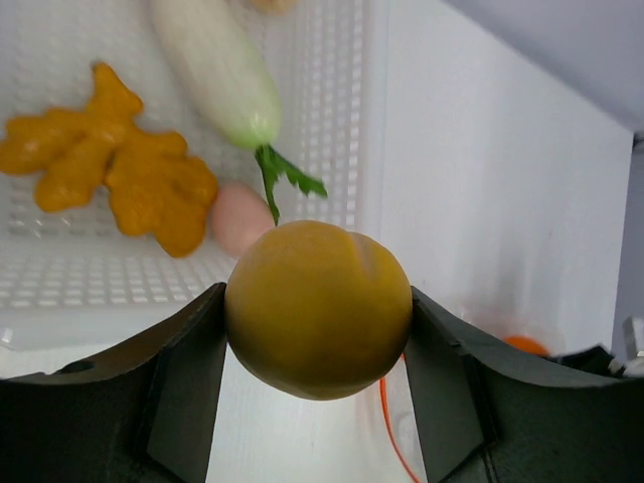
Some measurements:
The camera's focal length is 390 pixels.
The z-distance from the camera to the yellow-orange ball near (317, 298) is eleven centimetres.
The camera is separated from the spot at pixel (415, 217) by forty-two centimetres.
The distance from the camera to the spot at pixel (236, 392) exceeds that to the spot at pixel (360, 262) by twenty-one centimetres.
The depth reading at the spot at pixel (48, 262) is twenty-four centimetres.
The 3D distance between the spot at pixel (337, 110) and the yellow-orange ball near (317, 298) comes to twenty-two centimetres.
